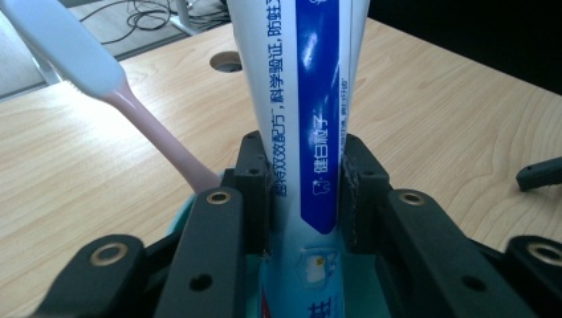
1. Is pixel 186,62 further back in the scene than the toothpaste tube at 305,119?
yes
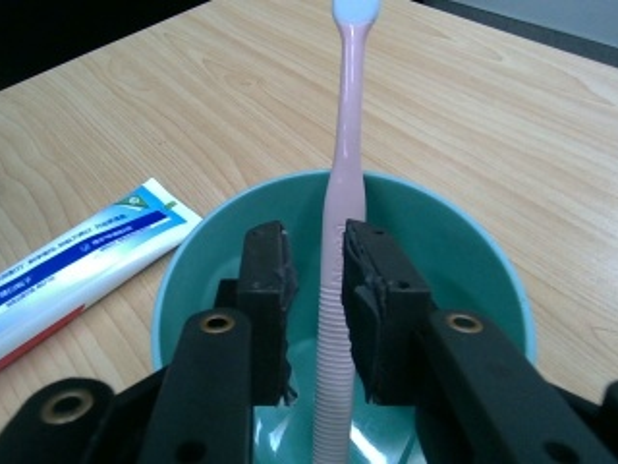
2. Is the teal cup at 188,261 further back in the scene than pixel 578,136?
no
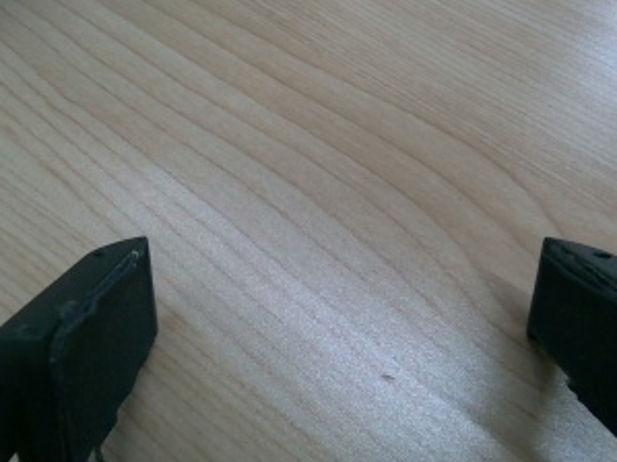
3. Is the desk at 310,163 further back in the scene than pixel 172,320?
yes
